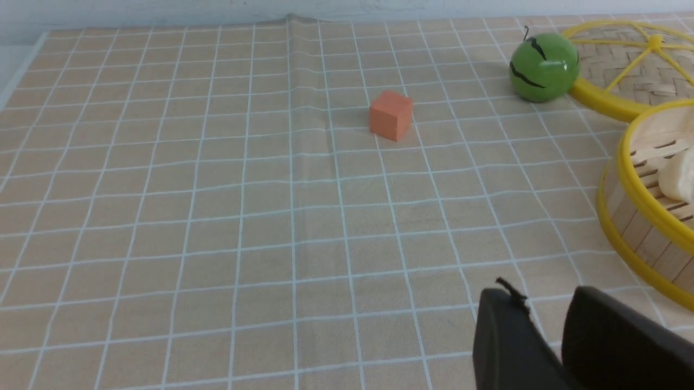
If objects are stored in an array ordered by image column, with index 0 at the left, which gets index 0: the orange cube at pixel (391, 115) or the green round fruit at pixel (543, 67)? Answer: The orange cube
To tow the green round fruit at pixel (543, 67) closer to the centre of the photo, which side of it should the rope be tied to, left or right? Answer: Left
